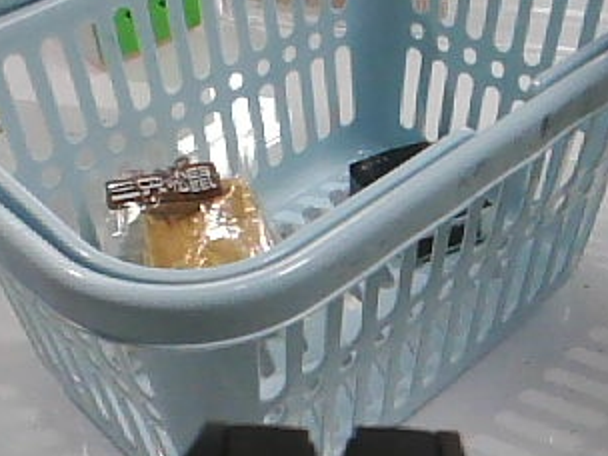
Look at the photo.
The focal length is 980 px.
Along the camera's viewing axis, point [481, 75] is 0.525 metres out.
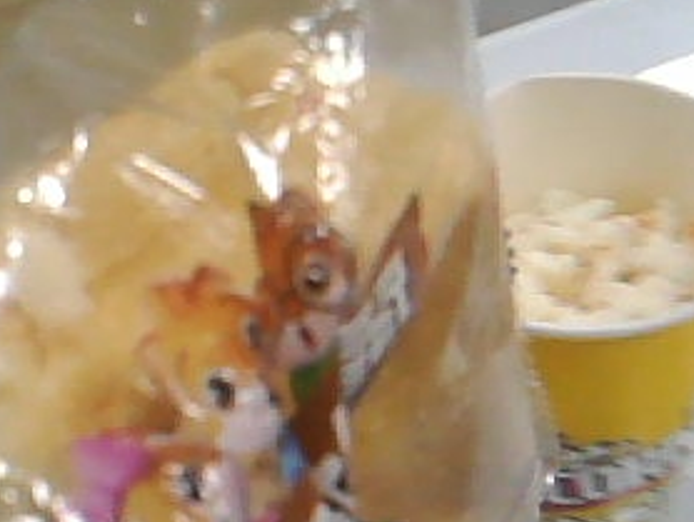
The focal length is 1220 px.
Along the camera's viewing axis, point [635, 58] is 0.717 metres out.
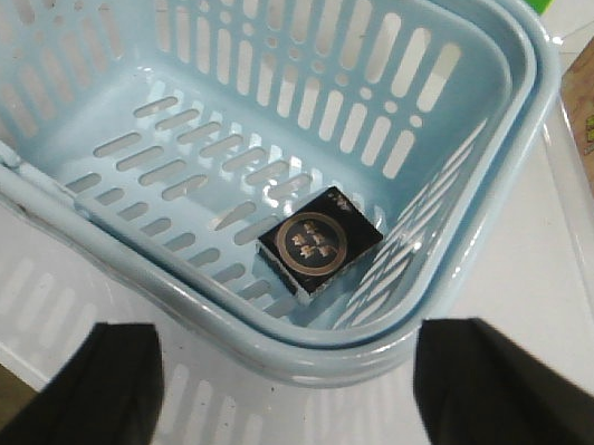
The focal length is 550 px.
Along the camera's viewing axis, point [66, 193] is 0.225 metres out.
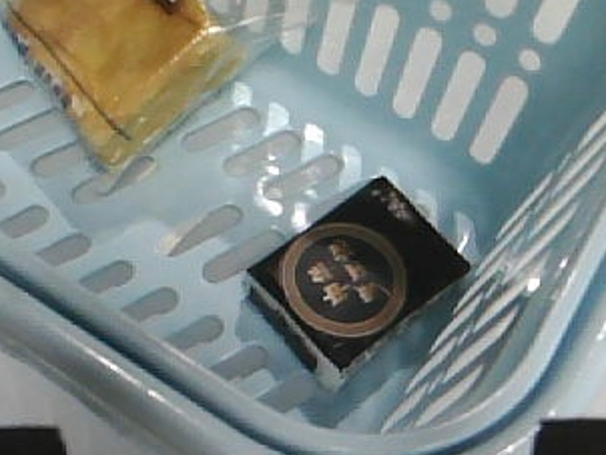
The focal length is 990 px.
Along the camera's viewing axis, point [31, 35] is 0.399 metres out.
